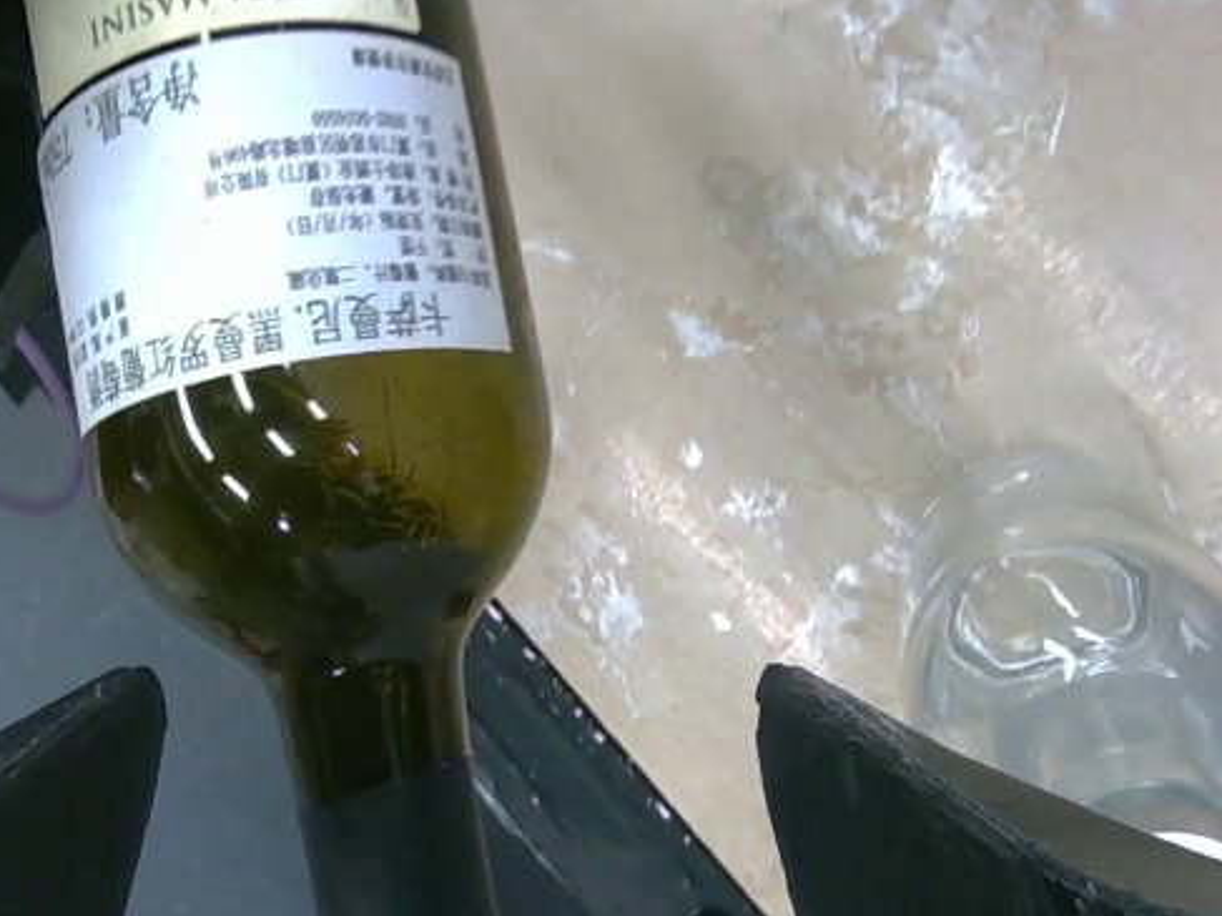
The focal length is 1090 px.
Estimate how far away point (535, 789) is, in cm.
49.5
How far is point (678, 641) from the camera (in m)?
0.461
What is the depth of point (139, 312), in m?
0.148
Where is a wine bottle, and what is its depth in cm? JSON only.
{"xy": [274, 199], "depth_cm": 14.5}
